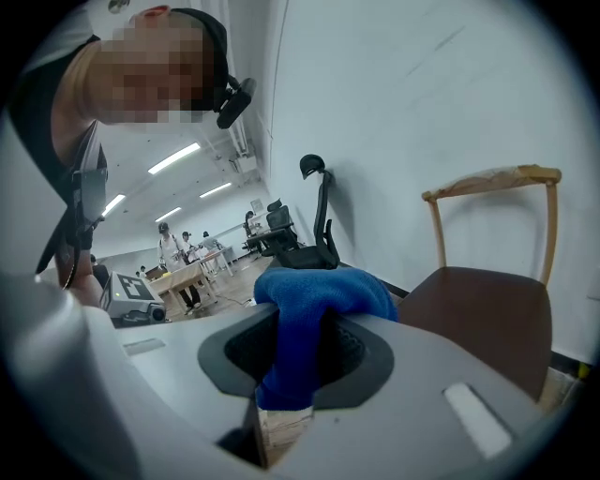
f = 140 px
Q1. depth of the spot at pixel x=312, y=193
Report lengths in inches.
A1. Roughly 61.2 in

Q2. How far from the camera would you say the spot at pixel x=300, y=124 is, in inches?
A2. Roughly 42.5 in

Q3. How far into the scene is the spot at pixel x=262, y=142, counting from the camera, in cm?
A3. Roughly 263.7 cm

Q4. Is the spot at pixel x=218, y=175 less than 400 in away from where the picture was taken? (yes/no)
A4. Yes

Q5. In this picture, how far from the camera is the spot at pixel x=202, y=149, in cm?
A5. Roughly 287.6 cm

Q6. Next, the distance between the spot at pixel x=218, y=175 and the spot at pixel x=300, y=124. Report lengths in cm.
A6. Roughly 450.3 cm

